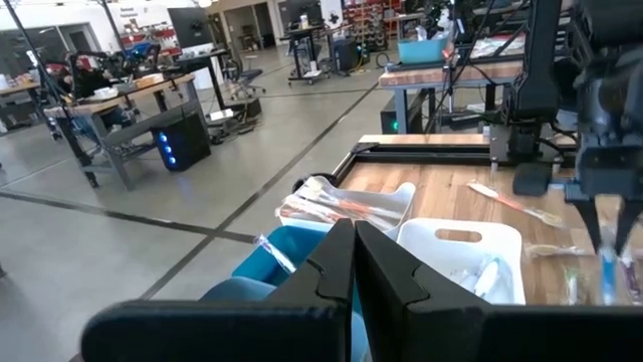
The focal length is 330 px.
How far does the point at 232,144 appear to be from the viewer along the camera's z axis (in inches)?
148.45

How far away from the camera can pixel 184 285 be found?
1.782 meters

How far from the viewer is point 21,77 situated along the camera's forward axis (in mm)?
4271

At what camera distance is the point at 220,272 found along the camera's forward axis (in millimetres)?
1835

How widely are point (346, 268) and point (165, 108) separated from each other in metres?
3.895

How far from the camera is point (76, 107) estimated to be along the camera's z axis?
270.3cm

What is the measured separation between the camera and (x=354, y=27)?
5.467m

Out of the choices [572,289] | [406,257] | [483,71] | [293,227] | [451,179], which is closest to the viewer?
[406,257]

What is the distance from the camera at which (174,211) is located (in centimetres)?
256.2

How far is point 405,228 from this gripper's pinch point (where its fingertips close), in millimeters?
342

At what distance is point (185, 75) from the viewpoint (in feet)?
11.143

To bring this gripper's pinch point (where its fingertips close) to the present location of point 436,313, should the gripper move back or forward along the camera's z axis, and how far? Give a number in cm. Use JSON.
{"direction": "back", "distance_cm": 6.2}

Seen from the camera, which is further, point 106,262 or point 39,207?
point 39,207

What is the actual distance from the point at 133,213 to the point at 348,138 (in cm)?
205.9

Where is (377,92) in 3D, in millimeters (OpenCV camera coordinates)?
(784, -1334, 4744)

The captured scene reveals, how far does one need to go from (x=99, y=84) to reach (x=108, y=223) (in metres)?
1.297

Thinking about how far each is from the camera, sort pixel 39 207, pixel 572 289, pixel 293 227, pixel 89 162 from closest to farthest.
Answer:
pixel 572 289 < pixel 293 227 < pixel 39 207 < pixel 89 162

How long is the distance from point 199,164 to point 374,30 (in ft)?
12.481

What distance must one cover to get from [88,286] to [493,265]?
2.273 m

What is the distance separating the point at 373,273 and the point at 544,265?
45.5 cm

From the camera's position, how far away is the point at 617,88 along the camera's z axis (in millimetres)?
305

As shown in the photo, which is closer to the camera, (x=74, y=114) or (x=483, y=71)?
(x=483, y=71)

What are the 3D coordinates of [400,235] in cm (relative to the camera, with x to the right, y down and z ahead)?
(10.1, 6.8, 42.7)

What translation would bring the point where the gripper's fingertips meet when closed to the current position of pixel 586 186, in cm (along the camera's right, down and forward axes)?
(26.7, -1.6, 23.0)

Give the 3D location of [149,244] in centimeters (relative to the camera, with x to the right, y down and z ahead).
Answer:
(-119.0, 41.8, 220.9)

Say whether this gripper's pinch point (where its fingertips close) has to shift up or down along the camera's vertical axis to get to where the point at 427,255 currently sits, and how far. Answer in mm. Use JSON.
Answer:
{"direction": "down", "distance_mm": 80}

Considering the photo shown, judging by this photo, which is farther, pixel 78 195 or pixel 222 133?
pixel 222 133
